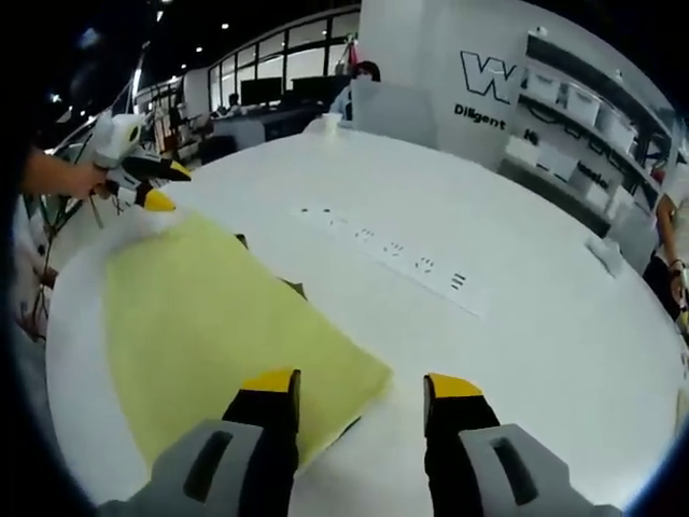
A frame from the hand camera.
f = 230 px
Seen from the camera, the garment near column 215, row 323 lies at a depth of 7 in.
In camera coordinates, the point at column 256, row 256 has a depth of 10 in.
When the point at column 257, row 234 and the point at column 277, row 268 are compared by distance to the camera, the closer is the point at column 277, row 268.
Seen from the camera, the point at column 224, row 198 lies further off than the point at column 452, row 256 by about 3 in.
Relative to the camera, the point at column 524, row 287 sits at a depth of 9 in.
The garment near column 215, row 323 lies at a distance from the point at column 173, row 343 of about 2 in.
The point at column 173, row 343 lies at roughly 6 in from the camera.
